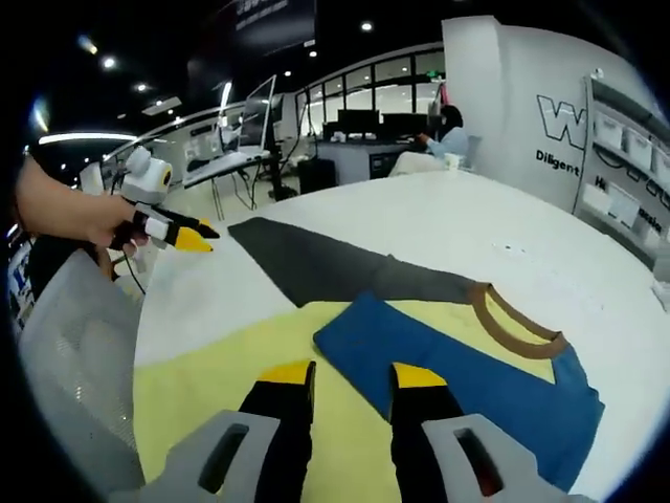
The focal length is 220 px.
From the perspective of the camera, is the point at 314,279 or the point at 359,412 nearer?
the point at 359,412

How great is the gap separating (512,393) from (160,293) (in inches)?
18.76

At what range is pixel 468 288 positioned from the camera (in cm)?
24.6

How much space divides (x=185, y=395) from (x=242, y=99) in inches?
271.86

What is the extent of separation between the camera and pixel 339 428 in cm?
13.4

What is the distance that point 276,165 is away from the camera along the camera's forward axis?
753 millimetres

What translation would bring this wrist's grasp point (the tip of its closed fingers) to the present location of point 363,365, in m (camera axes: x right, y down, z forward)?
(0.003, 0.034, 0.051)

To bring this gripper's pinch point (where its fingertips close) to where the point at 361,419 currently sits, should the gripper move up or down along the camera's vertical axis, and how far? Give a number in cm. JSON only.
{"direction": "down", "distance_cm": 6.5}

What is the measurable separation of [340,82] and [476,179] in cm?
515.4

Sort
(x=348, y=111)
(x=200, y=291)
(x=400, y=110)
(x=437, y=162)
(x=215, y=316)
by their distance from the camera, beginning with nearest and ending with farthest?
1. (x=215, y=316)
2. (x=200, y=291)
3. (x=437, y=162)
4. (x=348, y=111)
5. (x=400, y=110)

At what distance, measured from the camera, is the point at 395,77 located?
292.1cm

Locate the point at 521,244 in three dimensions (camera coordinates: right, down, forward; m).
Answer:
(0.338, -0.034, 0.332)

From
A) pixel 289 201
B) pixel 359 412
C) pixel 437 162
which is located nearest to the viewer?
pixel 359 412

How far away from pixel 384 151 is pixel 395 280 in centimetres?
208.7

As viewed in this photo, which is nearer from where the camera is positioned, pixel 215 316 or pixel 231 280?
pixel 215 316

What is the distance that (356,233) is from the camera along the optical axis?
0.383 m

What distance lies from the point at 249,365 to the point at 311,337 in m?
0.068

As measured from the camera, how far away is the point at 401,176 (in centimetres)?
72.5

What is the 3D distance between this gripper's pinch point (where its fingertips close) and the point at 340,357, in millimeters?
67

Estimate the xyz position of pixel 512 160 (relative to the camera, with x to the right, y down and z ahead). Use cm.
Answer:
(176.9, -108.9, 170.7)

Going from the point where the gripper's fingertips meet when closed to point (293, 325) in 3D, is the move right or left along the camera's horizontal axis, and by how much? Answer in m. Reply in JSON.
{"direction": "left", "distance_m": 0.067}

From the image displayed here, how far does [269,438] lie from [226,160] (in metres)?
0.776

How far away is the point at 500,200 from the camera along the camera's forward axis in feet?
1.772

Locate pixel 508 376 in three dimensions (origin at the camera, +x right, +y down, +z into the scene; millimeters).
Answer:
(148, 105, 144)

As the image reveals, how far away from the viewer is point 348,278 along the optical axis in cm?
28.0

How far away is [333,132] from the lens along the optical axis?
2.398m
